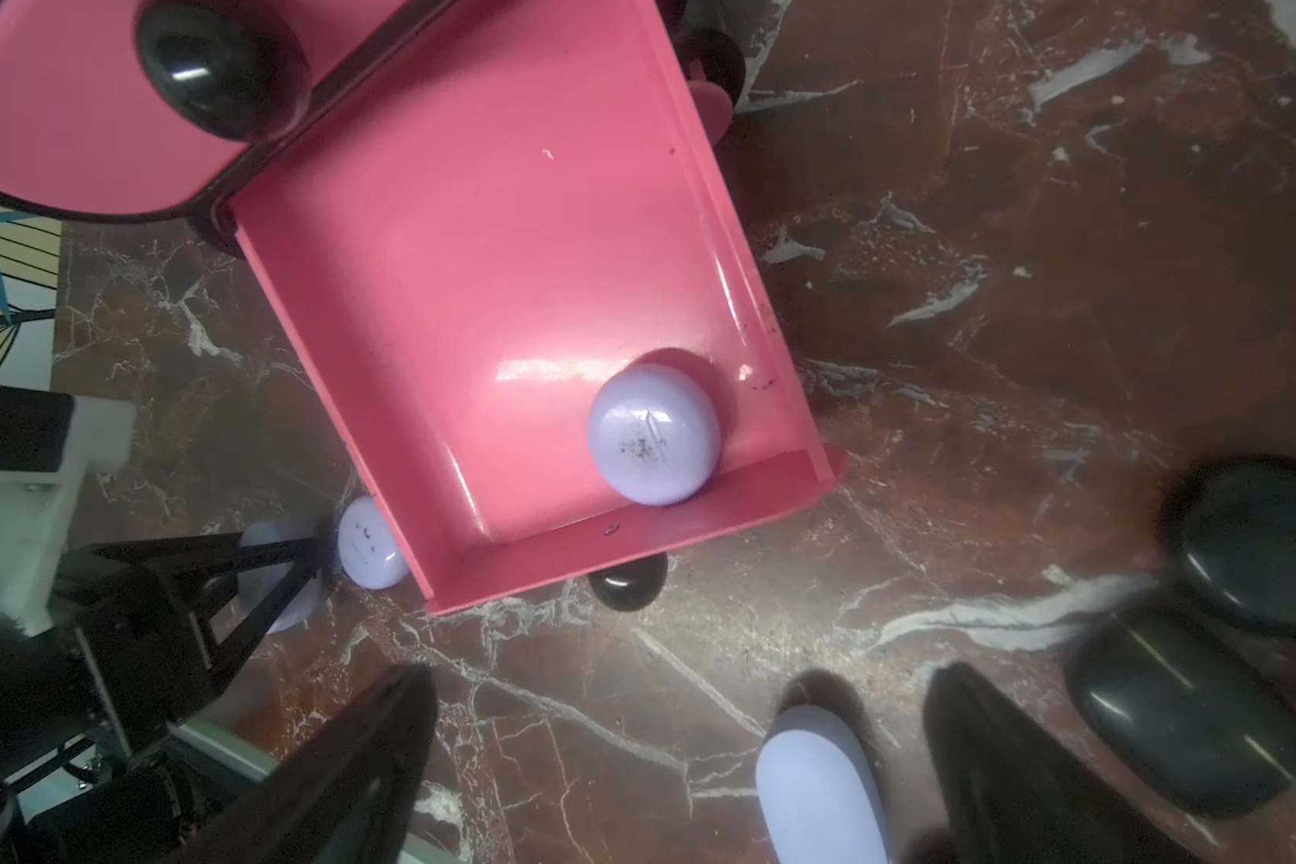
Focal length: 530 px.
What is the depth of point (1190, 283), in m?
0.172
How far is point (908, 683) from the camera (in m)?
0.202
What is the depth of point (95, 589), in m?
0.222
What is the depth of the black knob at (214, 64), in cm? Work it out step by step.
Real size ≈ 2.9 cm
Endpoints: (169, 103), (276, 14)
Size in the image = √((276 - 169)² + (103 - 14)²) = 139 px
Distance from the camera = focal length × real size / size in the image = 530 × 2.9 / 139 = 11.1 cm
